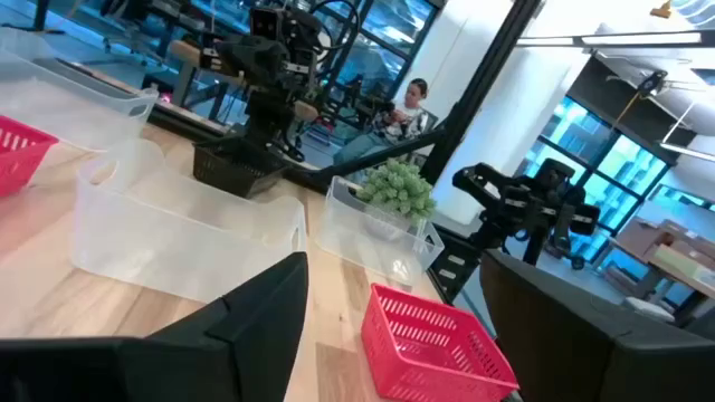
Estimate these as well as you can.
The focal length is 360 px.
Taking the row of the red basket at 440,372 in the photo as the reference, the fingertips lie above it.
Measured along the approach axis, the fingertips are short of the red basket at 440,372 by 155 millimeters.
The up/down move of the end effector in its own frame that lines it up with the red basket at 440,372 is 195 millimeters down.
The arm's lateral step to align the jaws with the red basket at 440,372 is 60 millimeters to the right.
